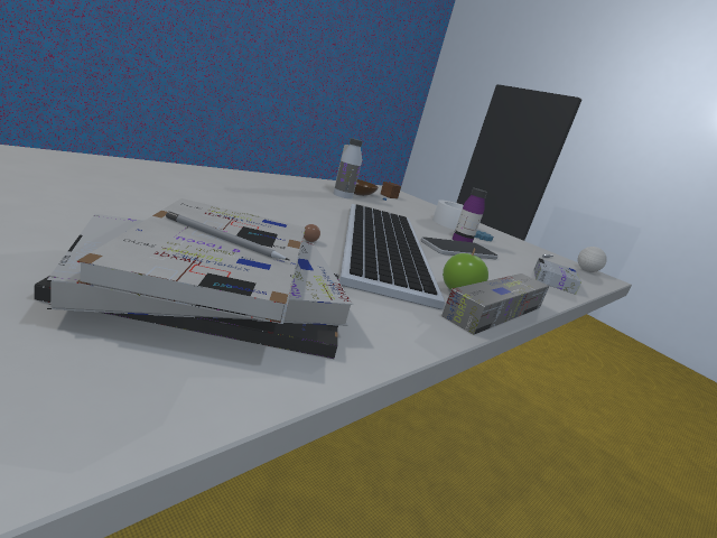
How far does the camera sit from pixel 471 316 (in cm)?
47.2

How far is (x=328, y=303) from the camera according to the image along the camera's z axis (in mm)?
371

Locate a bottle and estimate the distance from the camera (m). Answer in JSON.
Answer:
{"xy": [348, 170], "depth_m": 0.994}

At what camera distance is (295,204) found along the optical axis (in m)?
0.830

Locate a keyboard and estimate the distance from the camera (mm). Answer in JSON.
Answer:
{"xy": [387, 258], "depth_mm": 598}

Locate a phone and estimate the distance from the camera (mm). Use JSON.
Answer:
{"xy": [457, 247], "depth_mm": 809}

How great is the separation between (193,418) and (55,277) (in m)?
0.146

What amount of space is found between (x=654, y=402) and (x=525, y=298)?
212.5 centimetres

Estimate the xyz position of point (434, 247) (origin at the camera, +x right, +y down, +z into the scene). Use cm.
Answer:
(13.9, -4.0, 77.5)

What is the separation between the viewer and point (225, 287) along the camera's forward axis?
30.9cm

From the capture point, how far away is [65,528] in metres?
0.191

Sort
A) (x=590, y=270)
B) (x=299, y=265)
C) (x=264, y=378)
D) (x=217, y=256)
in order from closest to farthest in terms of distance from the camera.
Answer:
1. (x=264, y=378)
2. (x=217, y=256)
3. (x=299, y=265)
4. (x=590, y=270)

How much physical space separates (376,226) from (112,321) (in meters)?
0.498

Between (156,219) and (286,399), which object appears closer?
(286,399)

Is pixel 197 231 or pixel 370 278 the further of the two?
pixel 370 278

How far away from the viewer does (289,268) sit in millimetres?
374

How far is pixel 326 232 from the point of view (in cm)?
70.3

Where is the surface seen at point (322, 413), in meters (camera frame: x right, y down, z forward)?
(-0.025, 0.101, 0.295)

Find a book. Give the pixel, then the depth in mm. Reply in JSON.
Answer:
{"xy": [202, 261], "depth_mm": 341}

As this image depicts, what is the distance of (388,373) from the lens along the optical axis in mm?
356

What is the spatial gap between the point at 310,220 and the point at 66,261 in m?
0.459
